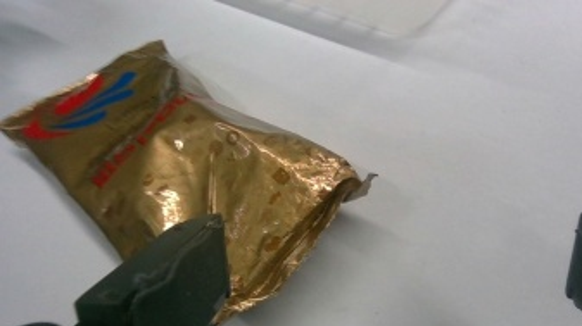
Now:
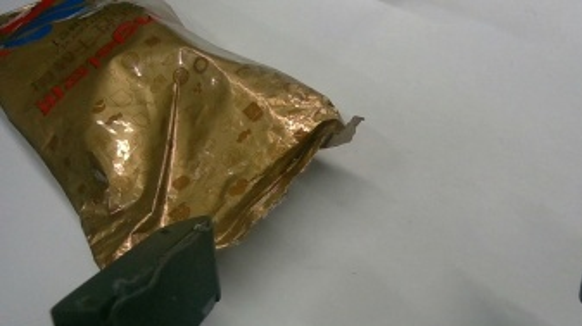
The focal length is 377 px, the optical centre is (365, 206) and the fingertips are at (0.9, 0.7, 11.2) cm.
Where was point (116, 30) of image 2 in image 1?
[157, 110]
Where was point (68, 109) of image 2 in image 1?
[120, 183]
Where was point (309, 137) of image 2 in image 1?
[331, 194]
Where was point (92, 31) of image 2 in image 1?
[141, 117]
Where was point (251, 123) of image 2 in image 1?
[280, 186]
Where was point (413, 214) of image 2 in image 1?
[427, 256]
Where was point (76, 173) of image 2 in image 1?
[130, 238]
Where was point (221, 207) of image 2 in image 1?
[259, 263]
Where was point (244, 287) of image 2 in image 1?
out of view
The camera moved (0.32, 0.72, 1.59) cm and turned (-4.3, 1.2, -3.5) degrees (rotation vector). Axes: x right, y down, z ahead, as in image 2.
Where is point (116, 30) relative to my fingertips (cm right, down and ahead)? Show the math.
Same point in image 1: (157, 110)
Lens distortion: small
With the camera's turn undone = (157, 110) rotated by (4.3, -1.2, 3.5) degrees = (149, 65)
Shift in y = 65 − 30 = 35 px
Pixels from centre = 65 − 206 = -141 px
Depth = (focal length × move down − pixels from centre × move ahead) / shift = (377 × 0.72 − (-141) × 1.59) / 35 = (271.44 − (-224.19)) / 35 = 495.63 / 35 = 14.2 cm
Right of the camera = (x − centre x) × depth / focal length = (116 − 365) × 14.2 / 377 = -9.4 cm
Down from the camera = (y − centre y) × depth / focal length = (30 − 206) × 14.2 / 377 = -6.6 cm
From the fingertips = (right, down, depth) − fingertips = (-9.4, -6.6, 14.2) − (0.9, 0.7, 11.2) = (-10.3, -7.3, 3.0) cm
Is that point where the fingertips would close? no
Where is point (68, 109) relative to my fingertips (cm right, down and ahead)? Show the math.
Same point in image 1: (120, 183)
Lens distortion: small
With the camera's turn undone = (120, 183) rotated by (4.3, -1.2, 3.5) degrees = (109, 138)
Shift in x = 109 − 68 = 41 px
Pixels from centre = 109 − 365 = -256 px
Depth = (focal length × move right − pixels from centre × move ahead) / shift = (377 × 0.32 − (-256) × 1.59) / 41 = (120.64 − (-407.04)) / 41 = 527.68 / 41 = 12.9 cm
Right of the camera ≈ -10.3 cm
Down from the camera ≈ -3.4 cm
From the fingertips = (right, down, depth) − fingertips = (-10.3, -3.4, 12.9) − (0.9, 0.7, 11.2) = (-11.2, -4.1, 1.7) cm
Is that point where the fingertips would close? no
